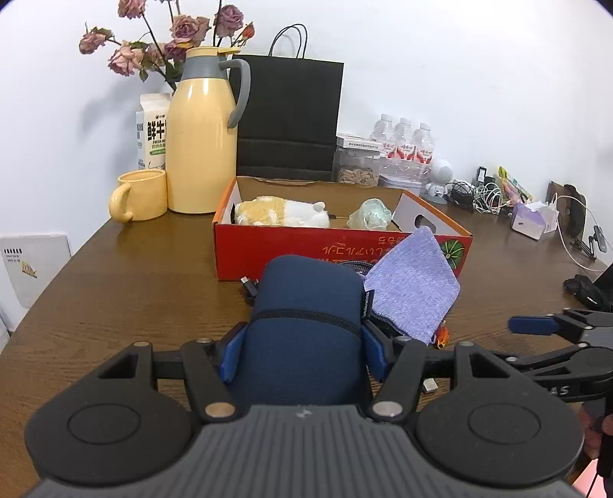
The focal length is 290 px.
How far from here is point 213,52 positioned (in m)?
0.391

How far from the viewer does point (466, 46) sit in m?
0.622

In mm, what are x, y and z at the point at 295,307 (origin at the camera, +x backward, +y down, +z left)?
(-128, 23, 5)

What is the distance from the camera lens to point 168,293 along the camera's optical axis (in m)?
0.289

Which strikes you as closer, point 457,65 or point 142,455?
point 142,455

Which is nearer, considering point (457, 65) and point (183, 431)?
point (183, 431)

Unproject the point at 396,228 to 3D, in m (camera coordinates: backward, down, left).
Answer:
(-0.527, -0.051, -0.173)

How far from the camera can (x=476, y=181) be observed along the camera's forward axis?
0.828 meters

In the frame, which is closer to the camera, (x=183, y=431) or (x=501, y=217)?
(x=183, y=431)

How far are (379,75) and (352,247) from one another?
0.615 metres

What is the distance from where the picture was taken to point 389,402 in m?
0.062

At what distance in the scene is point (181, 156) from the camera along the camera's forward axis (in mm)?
448

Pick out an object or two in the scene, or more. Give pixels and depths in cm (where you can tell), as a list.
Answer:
- plush toy (284, 212): 40.3 cm
- navy blue soft case (307, 317): 12.5 cm
- pale green glassy ornament (373, 213): 43.6 cm
- tissue box (533, 220): 62.0 cm
- red cardboard box (268, 252)
- yellow jug (203, 133): 43.7 cm

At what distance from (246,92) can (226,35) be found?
0.169 m

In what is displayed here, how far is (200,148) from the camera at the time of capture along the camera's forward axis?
0.447 m

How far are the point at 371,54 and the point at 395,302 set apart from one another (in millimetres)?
709

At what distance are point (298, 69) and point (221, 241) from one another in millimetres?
474

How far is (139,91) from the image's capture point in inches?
22.40
